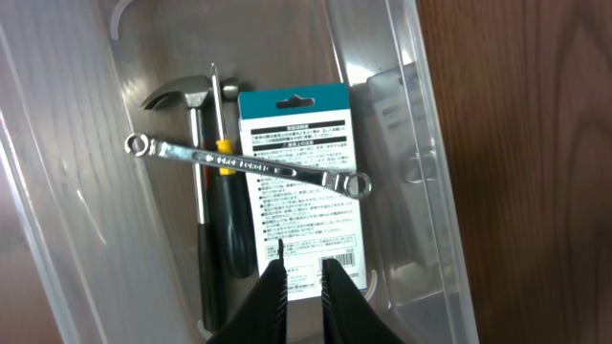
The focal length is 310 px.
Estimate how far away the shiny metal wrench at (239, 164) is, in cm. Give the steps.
Physical size ≈ 17.8 cm
Edge pixels: (124, 144), (371, 188)
Size in the image = sqrt((371 - 124)^2 + (188 - 144)^2) = 251 px
Distance from the camera = focal length * physical size / size in the image = 310 * 17.8 / 251 = 22.0 cm
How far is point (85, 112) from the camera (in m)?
0.220
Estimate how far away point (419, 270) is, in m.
0.259
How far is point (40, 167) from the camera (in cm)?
22.0
